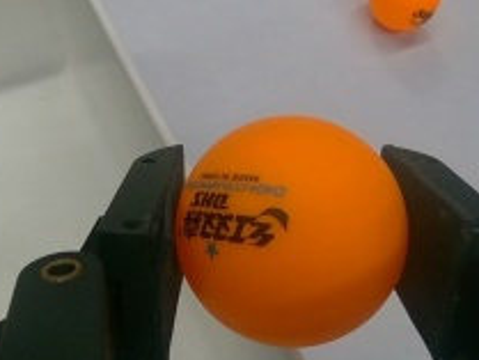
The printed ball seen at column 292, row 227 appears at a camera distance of 80 mm.
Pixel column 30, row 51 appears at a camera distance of 243 mm.
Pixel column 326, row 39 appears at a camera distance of 296 mm.
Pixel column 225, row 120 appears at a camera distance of 264 mm.
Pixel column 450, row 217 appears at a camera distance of 79 mm.
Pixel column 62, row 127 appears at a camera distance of 246 mm.
